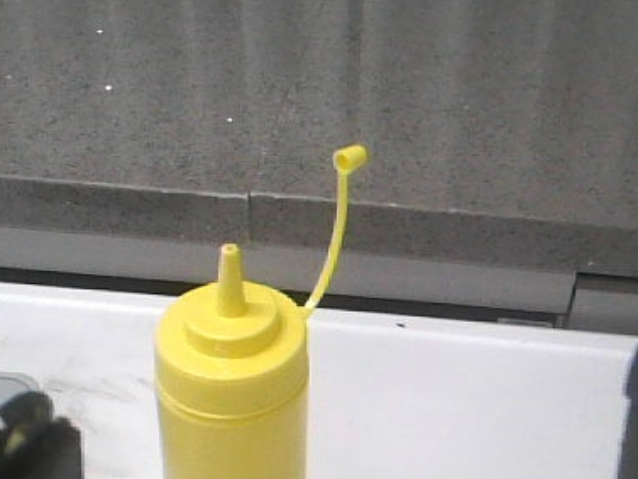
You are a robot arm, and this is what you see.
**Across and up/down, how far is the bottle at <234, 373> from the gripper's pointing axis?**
Move the gripper 39 mm to the left and 92 mm down.

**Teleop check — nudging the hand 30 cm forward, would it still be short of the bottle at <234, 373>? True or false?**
False

